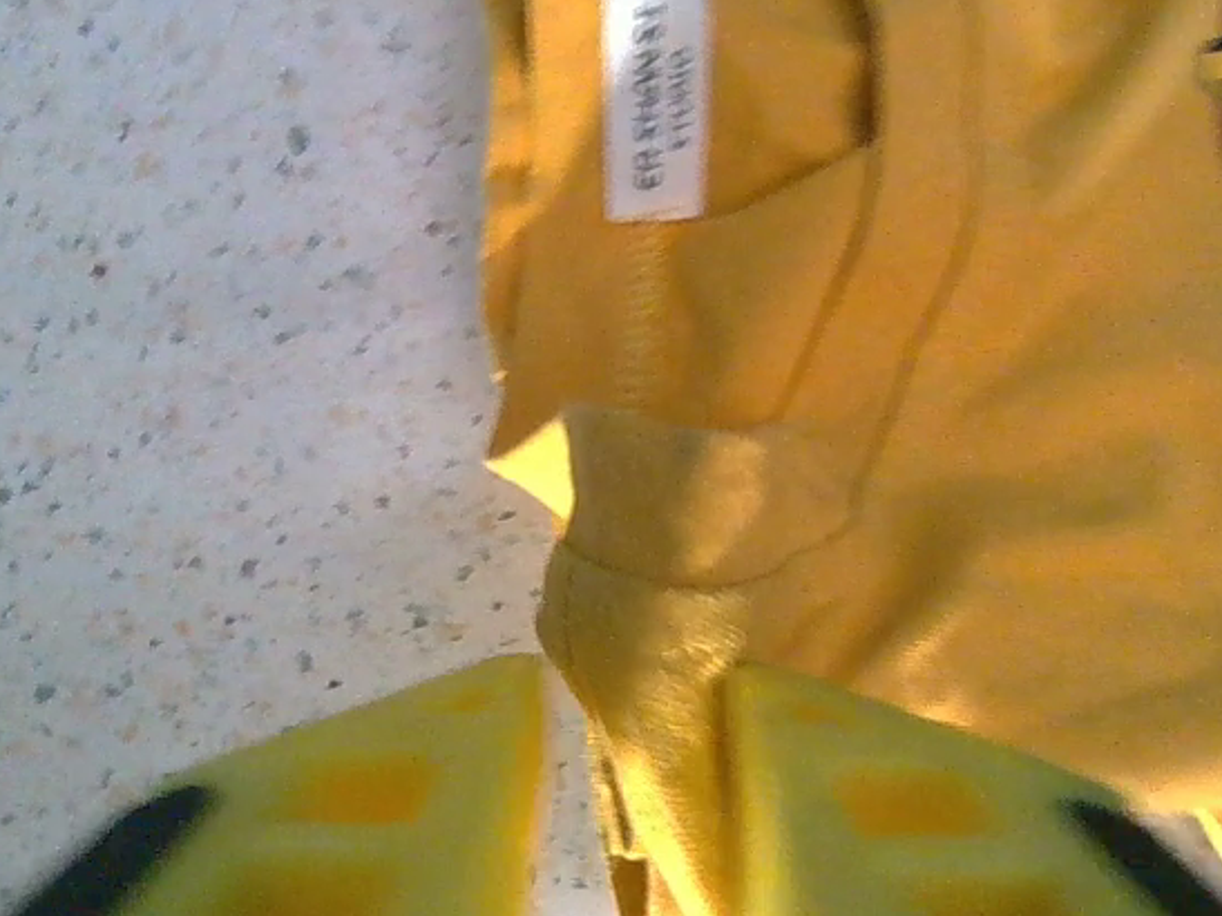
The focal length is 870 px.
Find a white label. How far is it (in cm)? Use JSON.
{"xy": [653, 86], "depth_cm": 14.0}
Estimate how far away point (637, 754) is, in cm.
8.7
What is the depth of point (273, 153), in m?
0.158
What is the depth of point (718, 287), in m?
0.135
